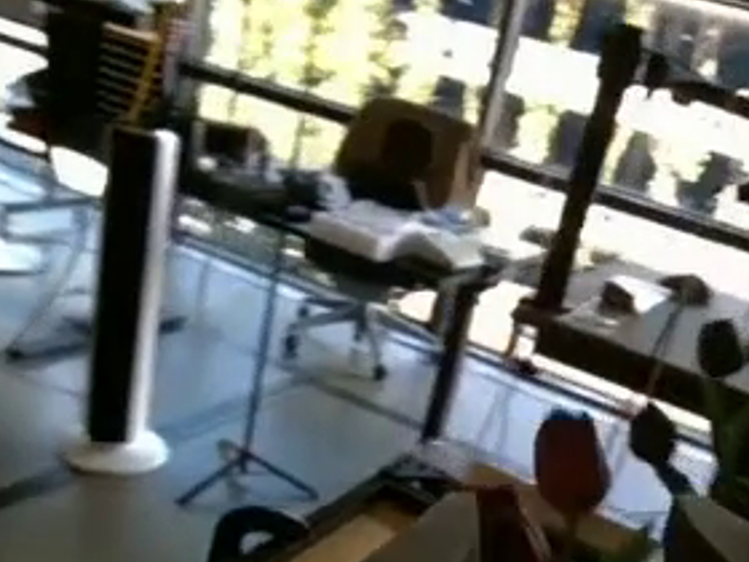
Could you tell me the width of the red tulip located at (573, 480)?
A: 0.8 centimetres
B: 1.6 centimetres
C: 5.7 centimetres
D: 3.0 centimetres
D
